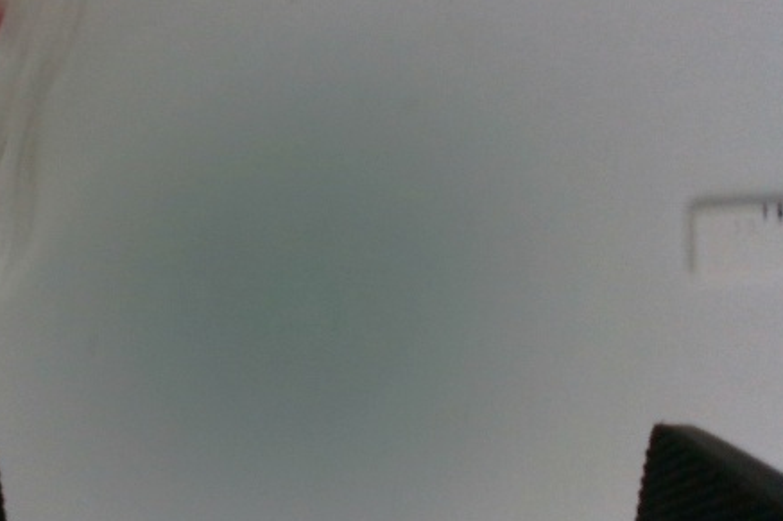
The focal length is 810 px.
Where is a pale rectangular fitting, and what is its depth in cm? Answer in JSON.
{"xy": [776, 233], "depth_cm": 25.3}
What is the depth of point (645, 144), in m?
0.251
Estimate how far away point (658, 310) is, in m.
0.257
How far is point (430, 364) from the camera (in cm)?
26.1
